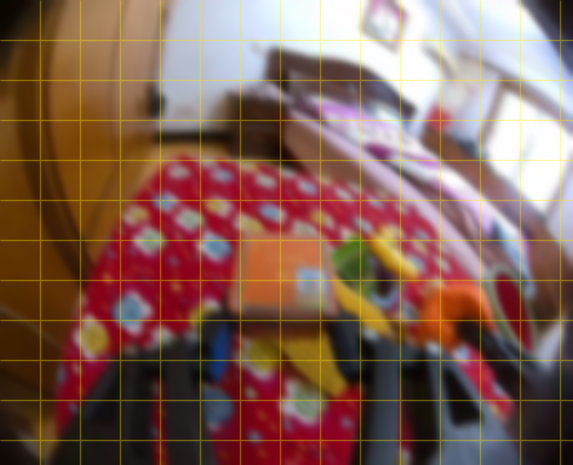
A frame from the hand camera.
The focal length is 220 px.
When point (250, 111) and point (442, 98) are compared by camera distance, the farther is point (442, 98).
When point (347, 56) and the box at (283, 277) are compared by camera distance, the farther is point (347, 56).
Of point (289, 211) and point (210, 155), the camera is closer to point (289, 211).
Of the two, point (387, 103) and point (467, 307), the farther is point (387, 103).
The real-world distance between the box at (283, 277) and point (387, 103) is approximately two hundred eighty-eight centimetres.
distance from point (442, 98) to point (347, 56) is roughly one hundred eighty-seven centimetres
